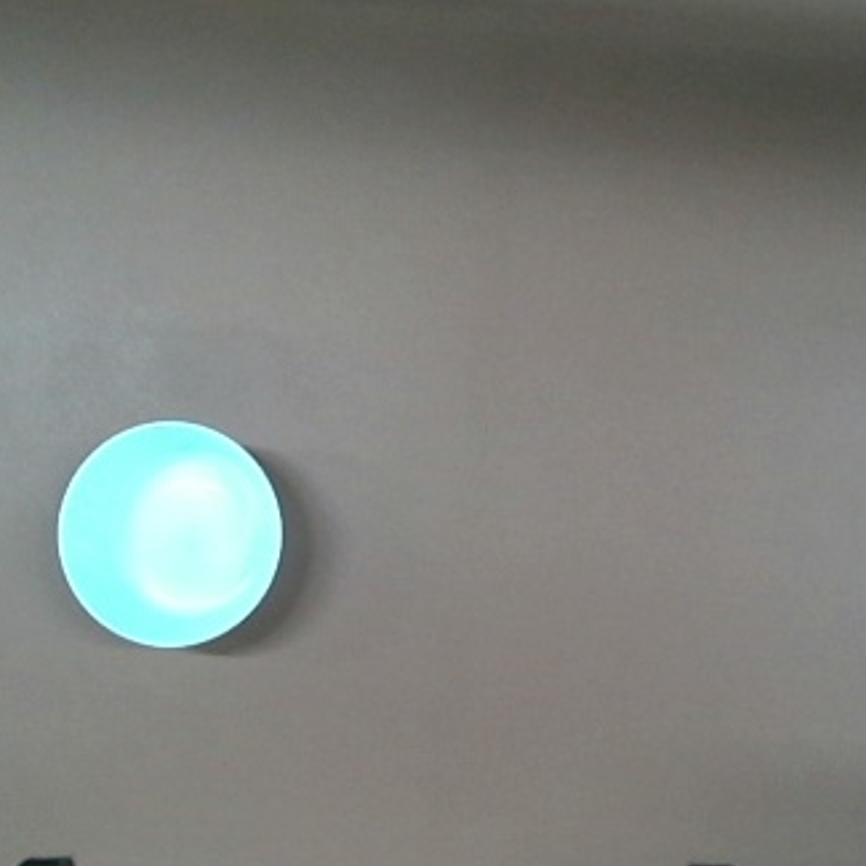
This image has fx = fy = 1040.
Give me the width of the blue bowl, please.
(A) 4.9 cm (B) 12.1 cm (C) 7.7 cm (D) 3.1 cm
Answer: (B)
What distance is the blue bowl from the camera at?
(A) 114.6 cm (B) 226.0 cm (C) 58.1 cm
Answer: (C)
